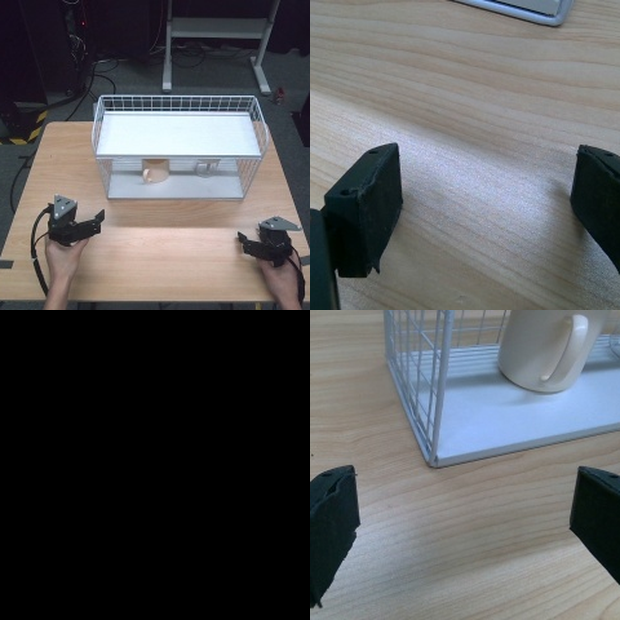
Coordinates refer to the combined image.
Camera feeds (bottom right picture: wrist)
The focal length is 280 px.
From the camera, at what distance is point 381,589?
0.530 feet

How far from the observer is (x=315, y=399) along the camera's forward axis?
0.25 meters

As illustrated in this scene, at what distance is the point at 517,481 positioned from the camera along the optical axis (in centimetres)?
23.2

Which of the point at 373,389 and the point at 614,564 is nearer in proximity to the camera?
the point at 614,564

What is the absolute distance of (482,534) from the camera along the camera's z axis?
19.7cm

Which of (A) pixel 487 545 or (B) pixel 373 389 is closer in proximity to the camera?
(A) pixel 487 545

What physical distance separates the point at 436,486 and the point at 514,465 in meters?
0.07

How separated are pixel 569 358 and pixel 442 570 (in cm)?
17.8

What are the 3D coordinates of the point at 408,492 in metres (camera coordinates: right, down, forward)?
(-0.042, 0.021, 0.207)

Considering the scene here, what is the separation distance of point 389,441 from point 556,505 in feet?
0.47

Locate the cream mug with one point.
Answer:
[543, 349]

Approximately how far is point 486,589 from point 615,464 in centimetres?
16.8

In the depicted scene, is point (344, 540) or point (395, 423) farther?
point (395, 423)

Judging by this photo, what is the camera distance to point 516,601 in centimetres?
17.3

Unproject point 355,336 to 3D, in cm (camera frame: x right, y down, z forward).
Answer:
(-13.4, -15.7, 33.0)

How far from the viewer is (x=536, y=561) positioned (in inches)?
7.56

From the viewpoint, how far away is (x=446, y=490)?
8.43 inches

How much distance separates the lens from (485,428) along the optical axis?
0.24 metres
